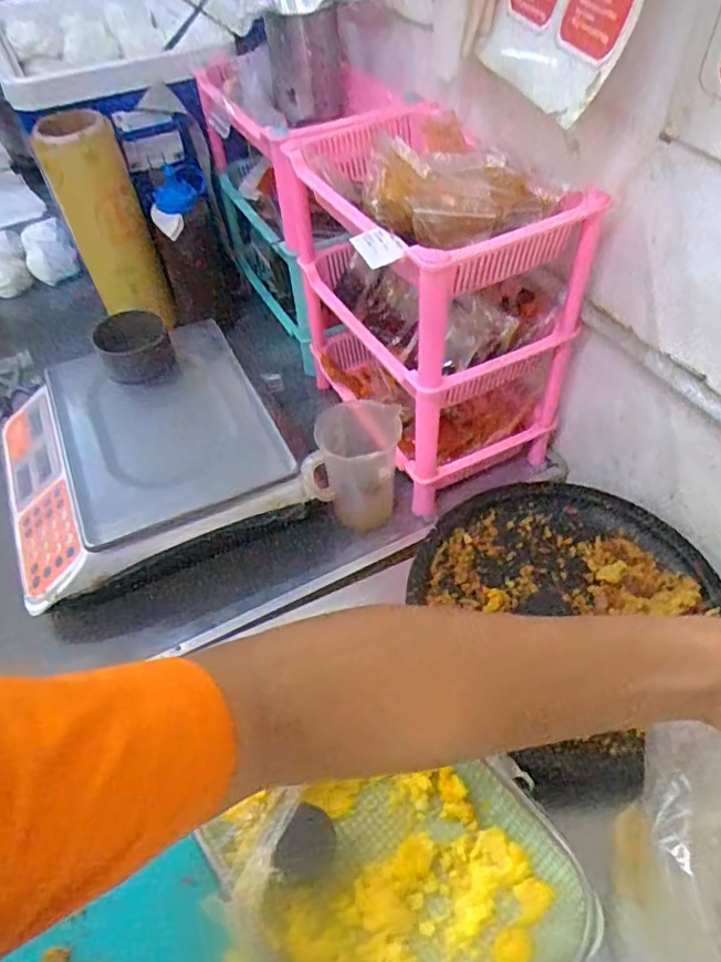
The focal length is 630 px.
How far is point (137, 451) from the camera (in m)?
0.709
